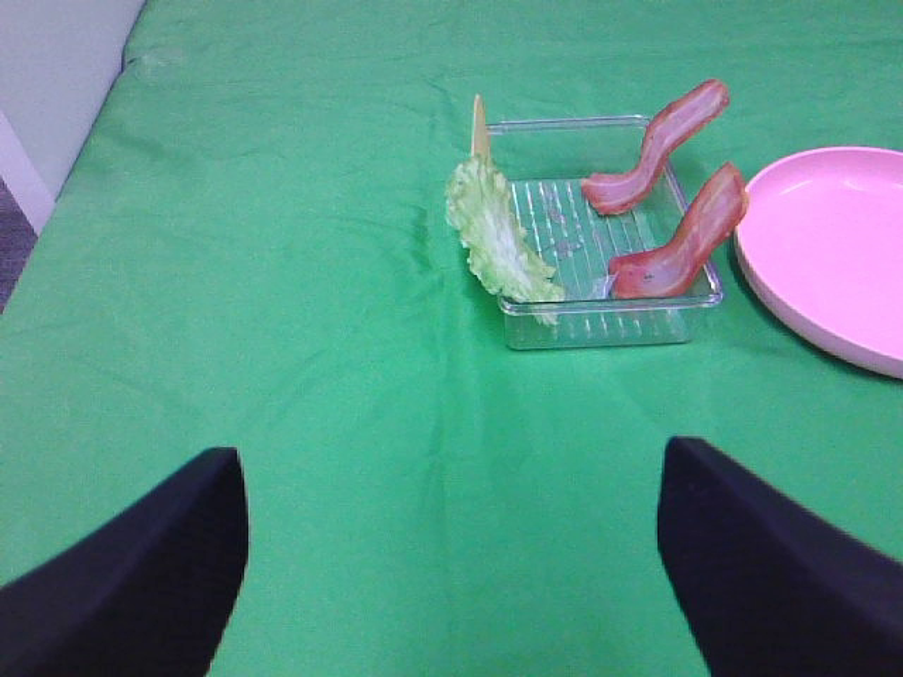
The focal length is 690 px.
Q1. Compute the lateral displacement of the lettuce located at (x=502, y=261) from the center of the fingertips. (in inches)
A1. right by 1.5 inches

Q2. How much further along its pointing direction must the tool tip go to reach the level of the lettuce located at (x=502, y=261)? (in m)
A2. ~0.304 meters

